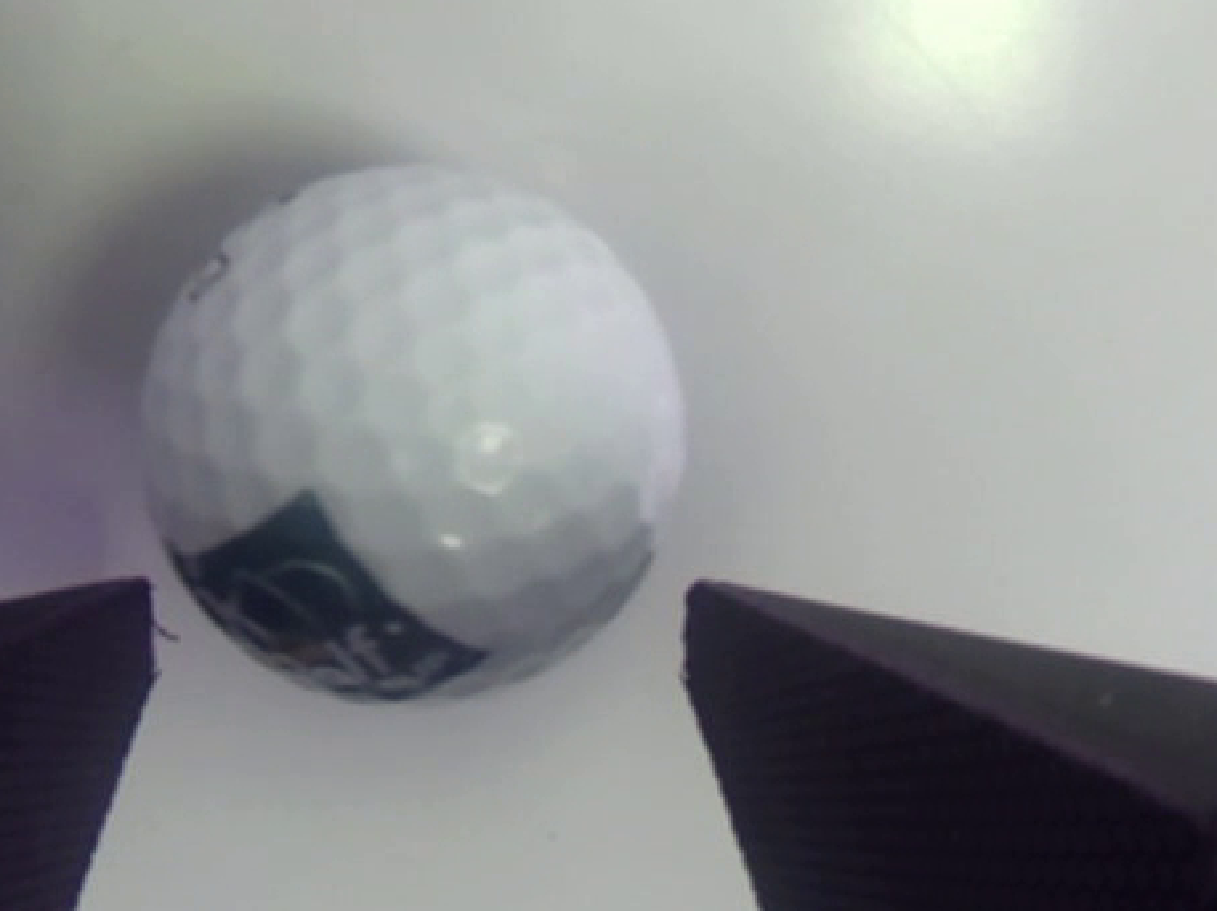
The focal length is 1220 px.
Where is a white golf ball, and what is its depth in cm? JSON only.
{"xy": [410, 420], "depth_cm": 9.5}
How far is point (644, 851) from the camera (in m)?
0.141
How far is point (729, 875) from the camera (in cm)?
14.3
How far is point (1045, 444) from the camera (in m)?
0.124
